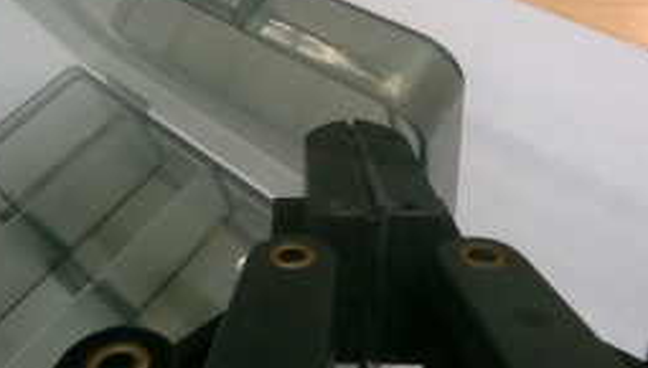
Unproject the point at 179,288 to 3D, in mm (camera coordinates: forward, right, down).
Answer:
(240, -63, 45)

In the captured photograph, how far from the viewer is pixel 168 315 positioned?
9.20 inches

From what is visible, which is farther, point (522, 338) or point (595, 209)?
point (595, 209)

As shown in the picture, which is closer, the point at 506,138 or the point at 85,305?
the point at 85,305

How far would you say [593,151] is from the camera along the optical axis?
0.857ft

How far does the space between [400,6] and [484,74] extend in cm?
7.0

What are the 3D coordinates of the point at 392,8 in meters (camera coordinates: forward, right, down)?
(0.320, 0.040, -0.103)

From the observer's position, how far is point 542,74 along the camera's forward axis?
286 millimetres

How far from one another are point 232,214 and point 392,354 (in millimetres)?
179

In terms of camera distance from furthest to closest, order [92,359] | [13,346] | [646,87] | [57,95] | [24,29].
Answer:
[24,29]
[646,87]
[57,95]
[13,346]
[92,359]

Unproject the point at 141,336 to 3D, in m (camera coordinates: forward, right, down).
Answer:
(0.061, -0.020, 0.017)

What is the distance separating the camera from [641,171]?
0.254 m

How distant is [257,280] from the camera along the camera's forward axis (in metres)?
0.068

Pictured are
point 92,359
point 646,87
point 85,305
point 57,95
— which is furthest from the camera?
point 646,87

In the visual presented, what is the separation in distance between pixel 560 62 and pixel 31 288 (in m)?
0.281

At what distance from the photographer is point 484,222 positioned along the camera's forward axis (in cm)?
24.7

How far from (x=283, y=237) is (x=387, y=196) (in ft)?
0.057

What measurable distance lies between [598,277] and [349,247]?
18.7 cm

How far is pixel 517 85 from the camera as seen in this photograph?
284mm

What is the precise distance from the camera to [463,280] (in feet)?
0.226

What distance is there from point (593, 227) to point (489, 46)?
4.40 inches

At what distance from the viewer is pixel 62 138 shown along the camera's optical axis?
27.1 cm

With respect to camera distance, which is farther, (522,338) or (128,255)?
(128,255)
